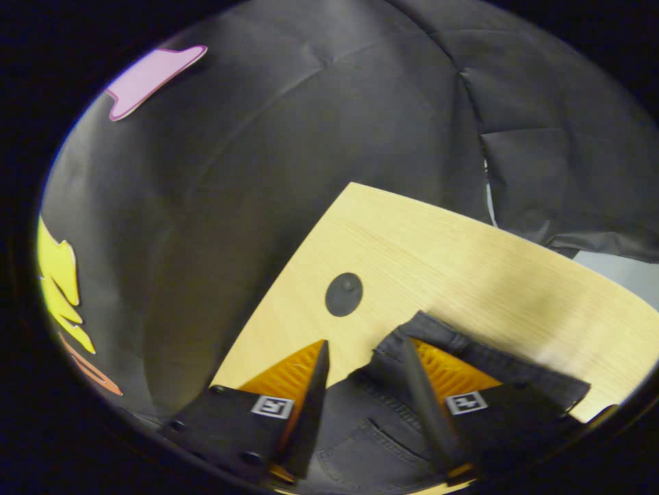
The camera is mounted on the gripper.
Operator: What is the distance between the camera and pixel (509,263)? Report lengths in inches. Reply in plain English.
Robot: The distance from the camera to pixel (509,263) comes out to 4.9in.
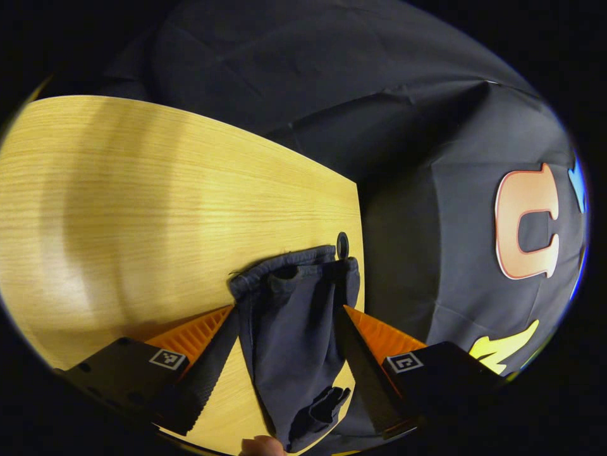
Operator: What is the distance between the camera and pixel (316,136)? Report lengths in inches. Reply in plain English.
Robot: The distance from the camera to pixel (316,136) comes out to 19.2in.
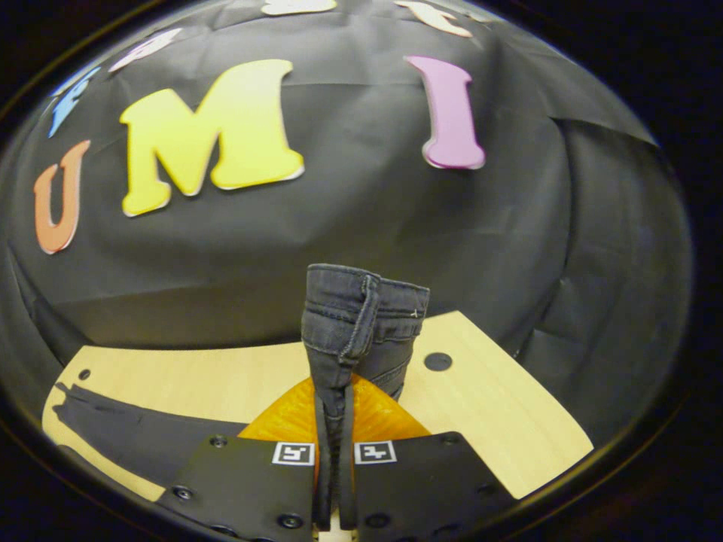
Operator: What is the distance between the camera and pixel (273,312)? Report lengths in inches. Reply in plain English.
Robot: The distance from the camera to pixel (273,312) comes out to 19.0in.
